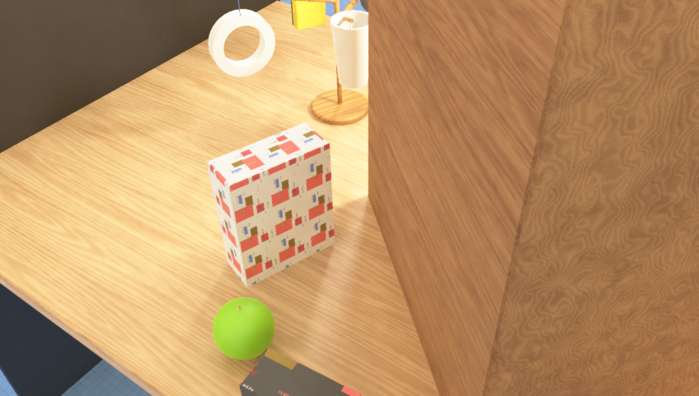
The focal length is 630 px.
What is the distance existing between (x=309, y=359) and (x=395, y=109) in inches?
13.50

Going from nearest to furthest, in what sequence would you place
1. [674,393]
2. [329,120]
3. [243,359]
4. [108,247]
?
[674,393] → [243,359] → [108,247] → [329,120]

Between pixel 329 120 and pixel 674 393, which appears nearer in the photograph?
pixel 674 393

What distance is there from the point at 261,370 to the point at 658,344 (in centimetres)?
41.8

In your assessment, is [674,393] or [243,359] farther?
[243,359]

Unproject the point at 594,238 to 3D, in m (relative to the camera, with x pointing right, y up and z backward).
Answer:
(0.190, -0.031, -0.491)

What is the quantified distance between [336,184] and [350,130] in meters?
0.16

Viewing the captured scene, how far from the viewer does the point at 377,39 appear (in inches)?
32.64

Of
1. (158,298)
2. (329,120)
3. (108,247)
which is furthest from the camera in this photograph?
(329,120)

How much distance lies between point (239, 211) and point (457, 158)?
0.35 metres

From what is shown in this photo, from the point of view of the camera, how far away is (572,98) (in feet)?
1.30

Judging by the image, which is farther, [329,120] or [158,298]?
[329,120]

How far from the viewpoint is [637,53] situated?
38.5 centimetres

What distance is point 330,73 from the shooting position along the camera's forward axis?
139.4cm

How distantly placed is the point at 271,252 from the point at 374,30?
1.120 ft

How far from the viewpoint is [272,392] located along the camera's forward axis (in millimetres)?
704

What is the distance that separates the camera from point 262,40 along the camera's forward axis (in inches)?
44.31

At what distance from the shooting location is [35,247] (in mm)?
1002

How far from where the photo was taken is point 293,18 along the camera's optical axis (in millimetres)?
1251

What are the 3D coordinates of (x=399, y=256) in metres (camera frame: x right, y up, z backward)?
(0.071, -0.082, -0.901)

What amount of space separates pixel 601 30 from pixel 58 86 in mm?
1135

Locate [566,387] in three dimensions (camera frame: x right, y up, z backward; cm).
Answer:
(21.7, -18.9, -63.4)

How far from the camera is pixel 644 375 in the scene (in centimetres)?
65.3
